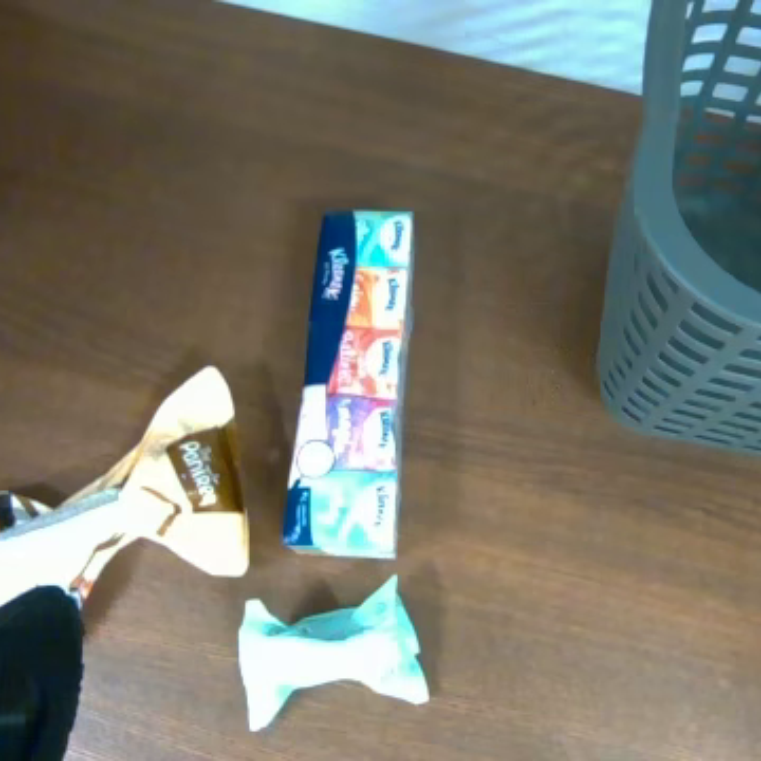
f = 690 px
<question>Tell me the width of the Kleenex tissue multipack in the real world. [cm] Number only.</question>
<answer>7.1</answer>
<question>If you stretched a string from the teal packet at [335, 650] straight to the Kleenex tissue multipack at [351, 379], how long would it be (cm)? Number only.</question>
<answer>18.2</answer>
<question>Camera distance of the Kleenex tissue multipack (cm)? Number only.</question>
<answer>49.3</answer>
